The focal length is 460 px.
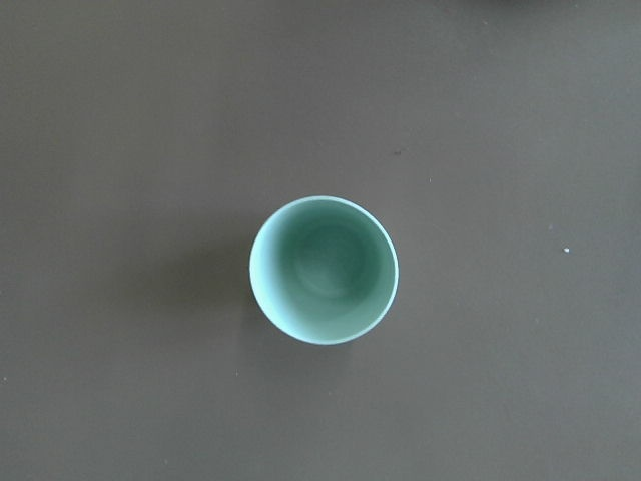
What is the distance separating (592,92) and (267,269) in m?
0.237

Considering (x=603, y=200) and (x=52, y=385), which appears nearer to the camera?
(x=603, y=200)

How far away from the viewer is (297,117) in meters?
0.316

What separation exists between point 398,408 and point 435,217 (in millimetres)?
133

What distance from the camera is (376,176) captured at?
31.3 centimetres

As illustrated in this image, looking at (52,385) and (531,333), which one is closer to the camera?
(531,333)

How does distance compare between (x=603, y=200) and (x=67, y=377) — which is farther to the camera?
(x=67, y=377)

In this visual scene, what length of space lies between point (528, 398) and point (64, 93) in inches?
15.17

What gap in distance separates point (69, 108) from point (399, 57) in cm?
23.4

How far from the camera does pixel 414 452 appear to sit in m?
0.319

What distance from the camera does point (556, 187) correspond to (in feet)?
0.997

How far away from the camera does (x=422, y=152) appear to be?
31.0 centimetres

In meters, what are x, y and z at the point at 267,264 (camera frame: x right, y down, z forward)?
(-0.032, 0.015, 0.274)

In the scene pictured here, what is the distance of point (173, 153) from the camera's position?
32.5cm

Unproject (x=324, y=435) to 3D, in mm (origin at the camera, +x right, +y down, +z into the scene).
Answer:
(2, 137, 323)

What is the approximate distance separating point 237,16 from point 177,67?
5.4 cm

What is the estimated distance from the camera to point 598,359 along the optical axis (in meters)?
0.306

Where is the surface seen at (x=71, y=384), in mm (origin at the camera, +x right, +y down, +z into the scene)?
(-182, 106, 337)

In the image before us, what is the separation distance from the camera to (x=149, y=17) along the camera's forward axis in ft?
1.059

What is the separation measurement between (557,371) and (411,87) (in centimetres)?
21.3

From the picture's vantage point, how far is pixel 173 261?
1.075ft
